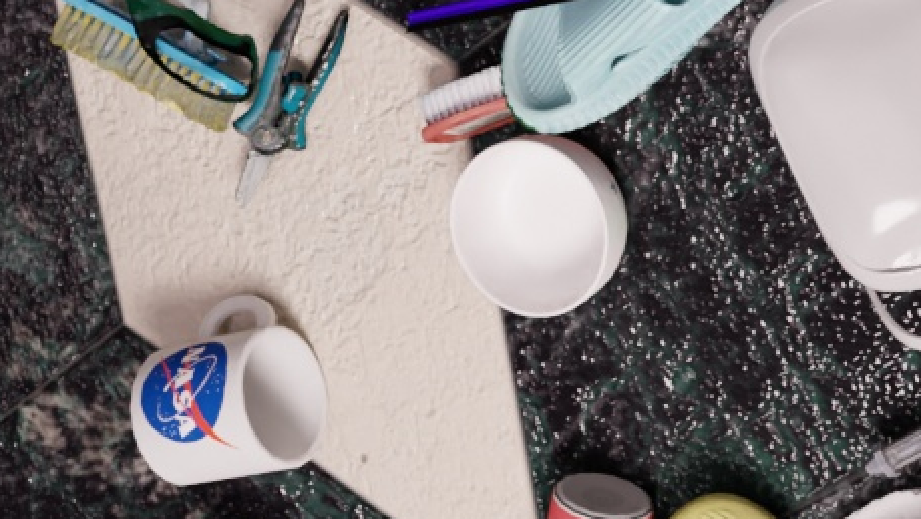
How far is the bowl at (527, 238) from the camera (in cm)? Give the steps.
Endpoints: (537, 134), (537, 319)
Physical size ≈ 10.8 cm
Apparent size = 319 − 134 = 185 px
Focal length ≈ 1850 px
Distance = focal length × physical size / apparent size = 1850 × 10.8 / 185 = 108.0 cm
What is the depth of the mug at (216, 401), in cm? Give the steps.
Endpoints: (129, 398), (326, 398)
Physical size ≈ 12.8 cm
Apparent size = 326 − 129 = 197 px
Distance = focal length × physical size / apparent size = 1850 × 12.8 / 197 = 120.2 cm
